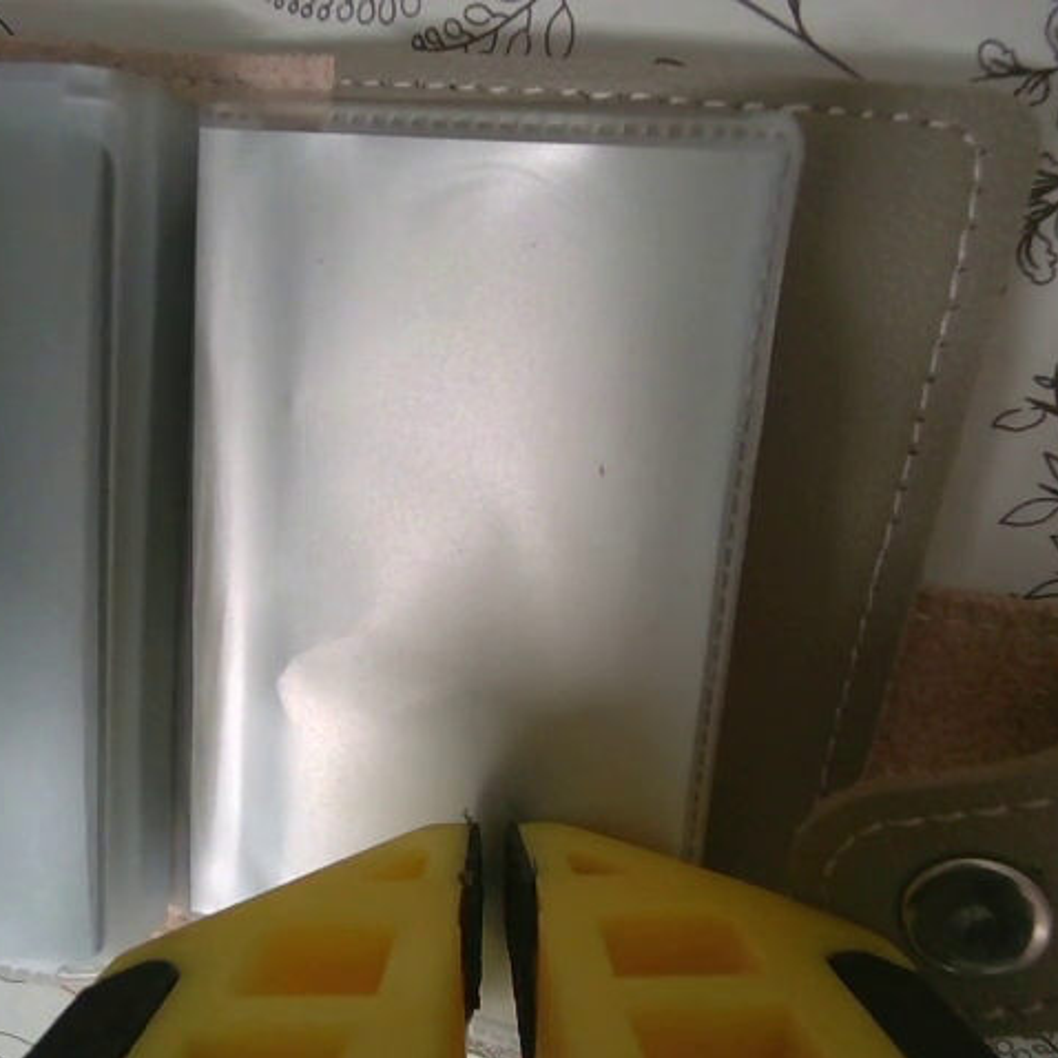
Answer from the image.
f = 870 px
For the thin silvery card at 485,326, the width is 0.054 m.
